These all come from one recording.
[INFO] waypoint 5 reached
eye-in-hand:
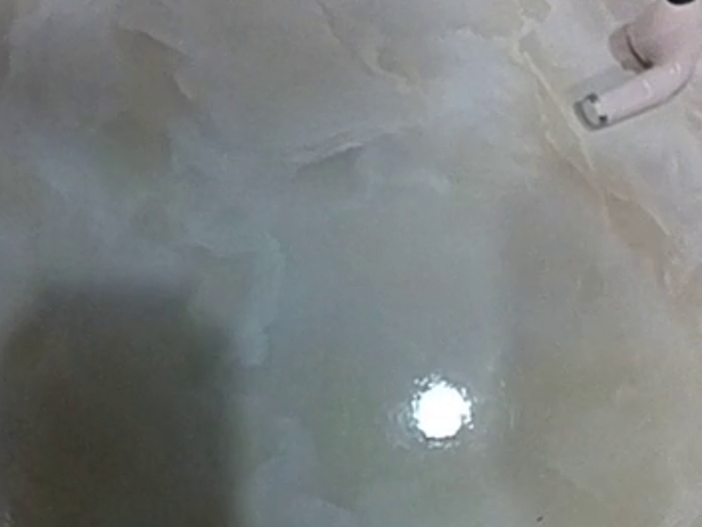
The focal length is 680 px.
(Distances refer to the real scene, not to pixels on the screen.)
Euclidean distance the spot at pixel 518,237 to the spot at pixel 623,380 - 3.0 cm.
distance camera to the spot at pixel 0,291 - 9.9 cm.
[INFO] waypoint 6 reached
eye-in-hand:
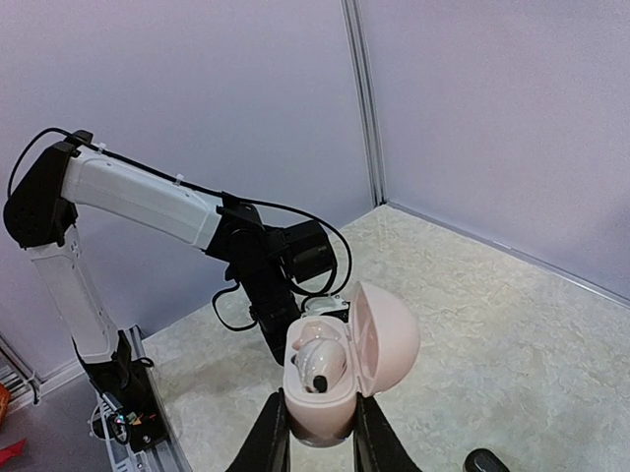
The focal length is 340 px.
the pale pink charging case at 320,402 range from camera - 7.7 cm.
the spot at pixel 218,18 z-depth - 54.4 cm.
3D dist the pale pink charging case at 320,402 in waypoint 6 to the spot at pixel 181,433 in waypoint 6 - 48.6 cm.
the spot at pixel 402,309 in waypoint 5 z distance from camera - 10.5 cm.
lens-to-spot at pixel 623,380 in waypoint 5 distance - 10.6 cm.
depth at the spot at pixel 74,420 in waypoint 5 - 9.6 cm.
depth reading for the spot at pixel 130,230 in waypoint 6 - 59.1 cm.
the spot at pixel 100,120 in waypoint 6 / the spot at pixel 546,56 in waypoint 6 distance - 78.5 cm.
